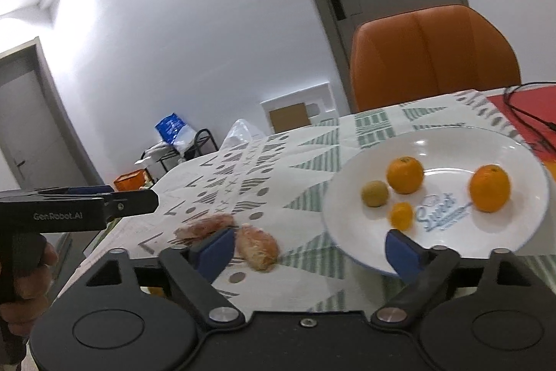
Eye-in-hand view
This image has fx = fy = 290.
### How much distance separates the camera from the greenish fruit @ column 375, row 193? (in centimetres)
That's 27cm.

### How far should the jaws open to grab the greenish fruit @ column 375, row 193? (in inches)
Around 1in, I'd say.

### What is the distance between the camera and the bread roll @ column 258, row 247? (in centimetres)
It's roughly 27cm from the lens.

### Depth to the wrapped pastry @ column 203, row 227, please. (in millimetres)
Estimated at 308mm.

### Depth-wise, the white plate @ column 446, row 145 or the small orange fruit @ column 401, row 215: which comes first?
The small orange fruit is nearer.

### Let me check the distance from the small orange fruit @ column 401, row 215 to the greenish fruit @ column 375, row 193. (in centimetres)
4cm

